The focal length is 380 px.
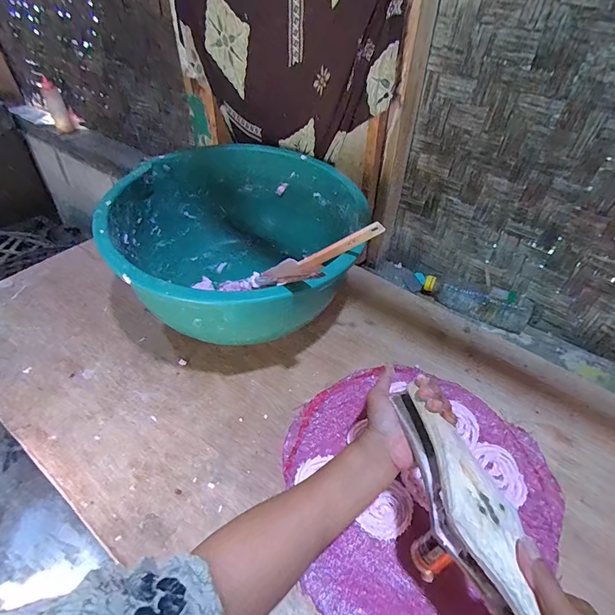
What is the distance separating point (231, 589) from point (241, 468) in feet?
0.658

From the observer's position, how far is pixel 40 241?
1515mm

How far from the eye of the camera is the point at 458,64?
2.208 feet

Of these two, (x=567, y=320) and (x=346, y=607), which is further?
(x=567, y=320)

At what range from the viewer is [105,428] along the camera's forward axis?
56.4 cm

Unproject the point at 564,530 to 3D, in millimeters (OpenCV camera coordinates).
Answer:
(329, 286, 493)

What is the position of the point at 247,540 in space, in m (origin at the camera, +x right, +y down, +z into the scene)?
(-0.056, 0.217, 0.358)

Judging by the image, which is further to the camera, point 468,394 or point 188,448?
point 468,394

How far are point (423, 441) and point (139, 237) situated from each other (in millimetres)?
611

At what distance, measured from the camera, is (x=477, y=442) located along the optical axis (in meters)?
0.562

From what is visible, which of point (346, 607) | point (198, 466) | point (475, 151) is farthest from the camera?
point (475, 151)

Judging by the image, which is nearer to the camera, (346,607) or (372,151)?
(346,607)

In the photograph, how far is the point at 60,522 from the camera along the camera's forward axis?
1331mm

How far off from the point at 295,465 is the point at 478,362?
0.363m

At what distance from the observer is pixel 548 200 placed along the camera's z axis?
70.8 cm

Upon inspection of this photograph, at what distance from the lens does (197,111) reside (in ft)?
3.462

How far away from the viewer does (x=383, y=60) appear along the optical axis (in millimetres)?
629

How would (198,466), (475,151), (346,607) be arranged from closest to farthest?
(346,607)
(198,466)
(475,151)

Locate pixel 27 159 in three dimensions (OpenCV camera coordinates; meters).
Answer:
(-1.452, -0.768, 1.992)

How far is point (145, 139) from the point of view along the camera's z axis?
5.054 ft

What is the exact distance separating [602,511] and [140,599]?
0.568 metres

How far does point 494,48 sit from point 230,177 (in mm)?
540

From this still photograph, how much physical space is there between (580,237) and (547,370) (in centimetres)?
25.7
